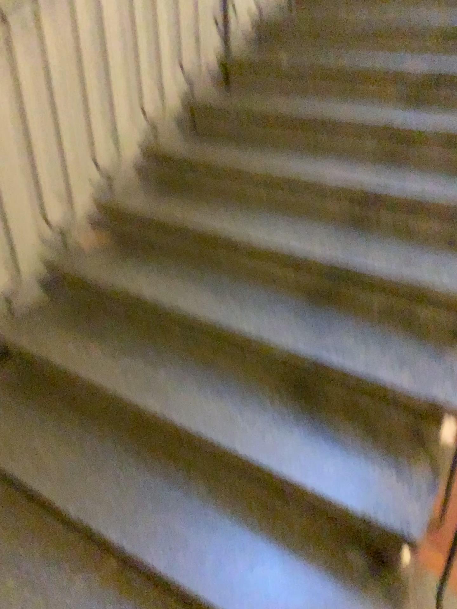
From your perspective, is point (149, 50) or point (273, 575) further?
point (149, 50)

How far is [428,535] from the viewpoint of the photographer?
1196 mm

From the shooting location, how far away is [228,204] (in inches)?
81.3

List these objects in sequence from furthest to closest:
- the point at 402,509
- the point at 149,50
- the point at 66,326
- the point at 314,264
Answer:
1. the point at 149,50
2. the point at 66,326
3. the point at 314,264
4. the point at 402,509

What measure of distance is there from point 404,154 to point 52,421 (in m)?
1.58

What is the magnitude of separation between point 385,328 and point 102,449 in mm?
954

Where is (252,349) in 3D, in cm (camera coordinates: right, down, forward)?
(8, 17, 166)

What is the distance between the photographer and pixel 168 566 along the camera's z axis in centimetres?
127

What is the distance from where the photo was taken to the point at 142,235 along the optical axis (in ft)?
7.13

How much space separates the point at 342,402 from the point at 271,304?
392 mm

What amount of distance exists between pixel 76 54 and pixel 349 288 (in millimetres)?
1527

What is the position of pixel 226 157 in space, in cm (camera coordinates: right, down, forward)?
(-1, -60, 219)

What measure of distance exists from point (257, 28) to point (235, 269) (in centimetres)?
168

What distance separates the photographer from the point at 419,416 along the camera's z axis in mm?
1405

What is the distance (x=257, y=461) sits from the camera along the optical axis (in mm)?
1361

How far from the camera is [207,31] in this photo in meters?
2.75

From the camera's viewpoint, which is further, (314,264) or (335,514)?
(314,264)

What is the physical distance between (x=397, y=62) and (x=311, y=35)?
610 mm

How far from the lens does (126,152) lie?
8.37 feet

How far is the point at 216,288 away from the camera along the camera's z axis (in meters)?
1.80

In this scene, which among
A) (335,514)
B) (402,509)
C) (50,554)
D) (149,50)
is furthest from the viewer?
(149,50)

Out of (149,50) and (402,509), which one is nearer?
(402,509)

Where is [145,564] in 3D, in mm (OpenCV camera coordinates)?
(-209, 676, 1295)
